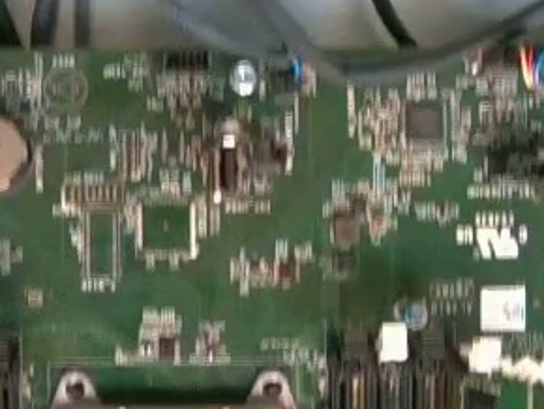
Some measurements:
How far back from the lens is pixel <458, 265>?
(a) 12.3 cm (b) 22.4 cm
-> (b)
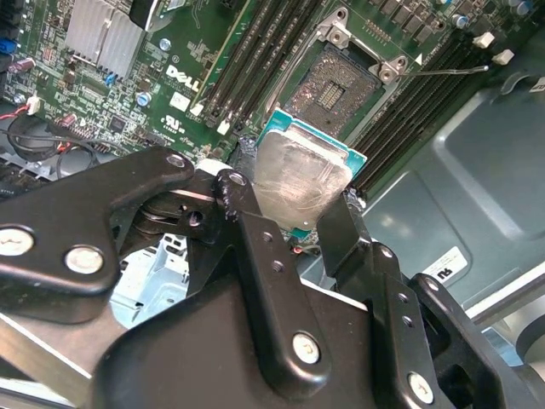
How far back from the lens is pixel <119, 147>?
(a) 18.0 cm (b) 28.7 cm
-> (b)
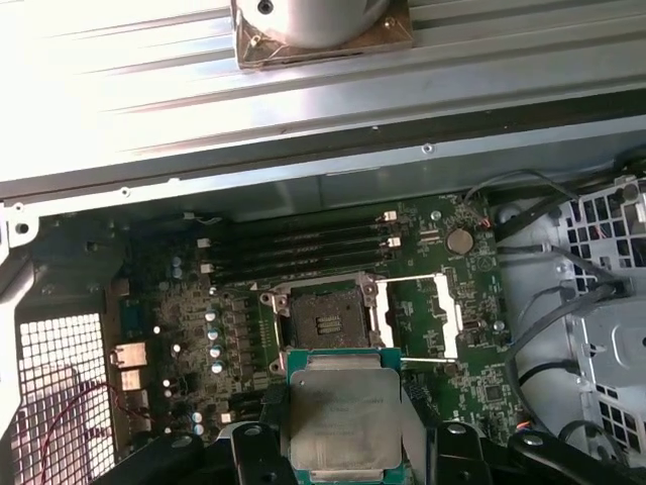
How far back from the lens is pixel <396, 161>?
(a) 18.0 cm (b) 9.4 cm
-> (a)
